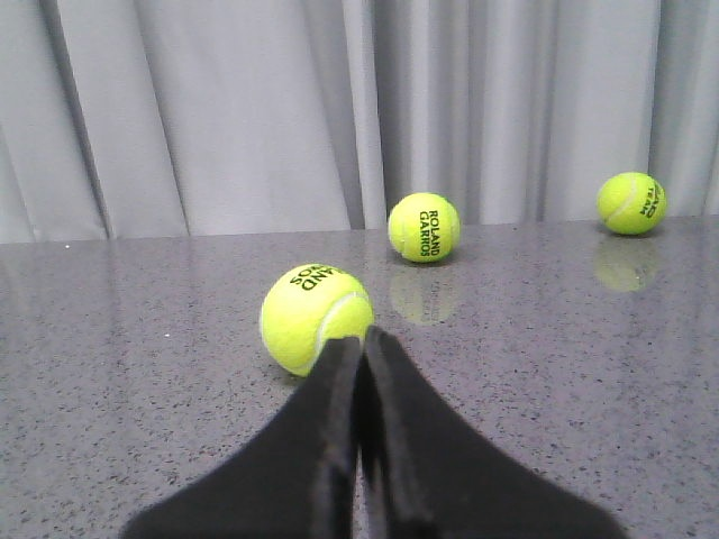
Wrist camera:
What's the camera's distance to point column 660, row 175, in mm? 656 millimeters
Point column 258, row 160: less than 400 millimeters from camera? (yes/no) no
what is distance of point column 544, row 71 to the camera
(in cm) 63.4 centimeters
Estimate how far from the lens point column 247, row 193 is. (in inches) 25.7 inches
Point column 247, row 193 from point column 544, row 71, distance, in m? 0.371 meters
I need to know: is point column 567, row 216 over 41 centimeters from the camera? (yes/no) yes
